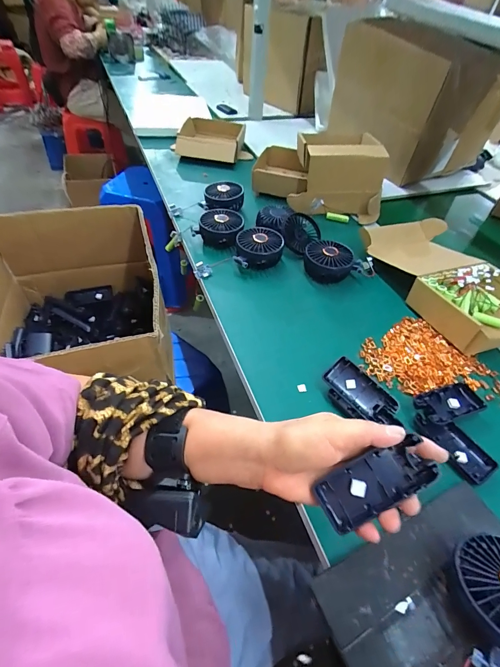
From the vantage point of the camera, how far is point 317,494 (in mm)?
274

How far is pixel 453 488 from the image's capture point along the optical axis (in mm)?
371

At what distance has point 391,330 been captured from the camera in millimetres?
521

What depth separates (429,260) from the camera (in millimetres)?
639

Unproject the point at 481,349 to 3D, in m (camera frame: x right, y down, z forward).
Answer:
(0.340, 0.023, 0.489)

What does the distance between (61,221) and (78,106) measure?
2.033m

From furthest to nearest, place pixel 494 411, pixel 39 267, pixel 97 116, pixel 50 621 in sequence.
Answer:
pixel 97 116 > pixel 39 267 > pixel 494 411 > pixel 50 621

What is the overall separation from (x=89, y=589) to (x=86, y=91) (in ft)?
7.822

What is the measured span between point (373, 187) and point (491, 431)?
1.735 feet

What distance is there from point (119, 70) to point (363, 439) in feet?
7.137

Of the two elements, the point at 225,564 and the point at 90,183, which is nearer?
the point at 225,564

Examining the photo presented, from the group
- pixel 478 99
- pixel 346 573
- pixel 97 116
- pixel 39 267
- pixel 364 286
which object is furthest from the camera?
pixel 97 116

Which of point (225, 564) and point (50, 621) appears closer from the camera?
point (50, 621)

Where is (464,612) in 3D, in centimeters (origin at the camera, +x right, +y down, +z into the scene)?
(18.1, 23.5, 28.1)

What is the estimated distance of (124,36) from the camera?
1.743m

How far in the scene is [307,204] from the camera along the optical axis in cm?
74.9

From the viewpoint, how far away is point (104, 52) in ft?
5.272

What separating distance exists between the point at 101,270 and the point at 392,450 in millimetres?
666

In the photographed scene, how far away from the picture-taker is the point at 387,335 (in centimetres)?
51.7

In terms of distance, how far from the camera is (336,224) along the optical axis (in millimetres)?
752

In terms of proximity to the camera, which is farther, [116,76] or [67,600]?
[116,76]

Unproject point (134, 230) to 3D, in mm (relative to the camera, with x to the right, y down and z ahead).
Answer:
(-229, -203, 658)

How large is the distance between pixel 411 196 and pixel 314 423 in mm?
821
